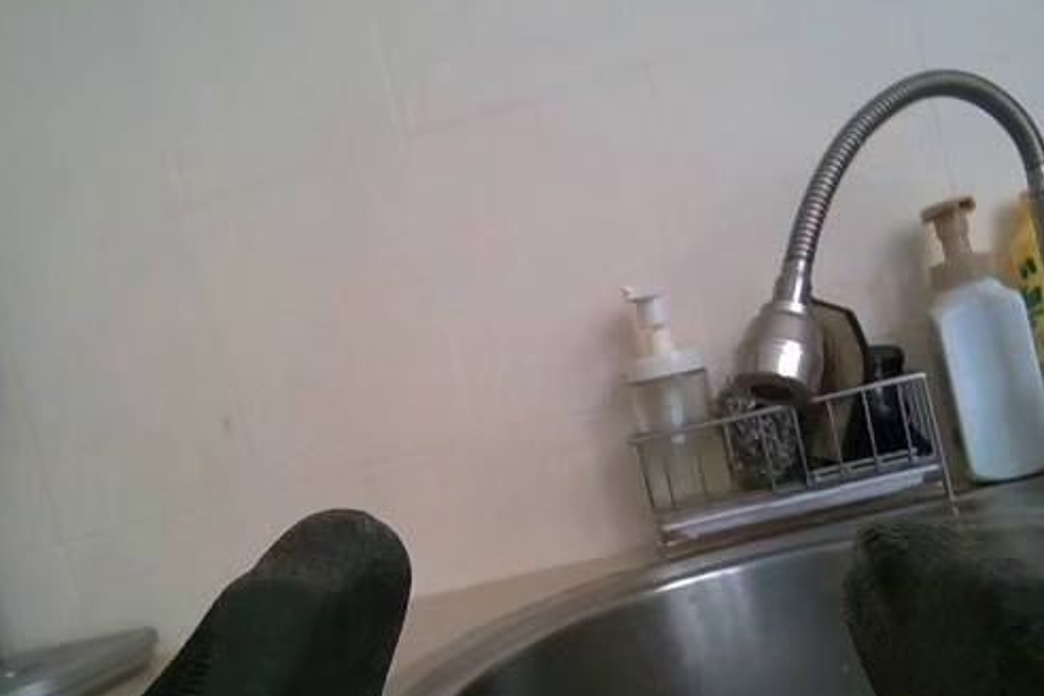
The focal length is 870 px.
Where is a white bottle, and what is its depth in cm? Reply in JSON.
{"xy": [981, 329], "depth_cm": 55.7}
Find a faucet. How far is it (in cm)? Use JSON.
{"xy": [784, 340], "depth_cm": 41.2}
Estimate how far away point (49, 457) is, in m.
0.714
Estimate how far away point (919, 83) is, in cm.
46.2
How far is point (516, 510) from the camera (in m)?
0.675
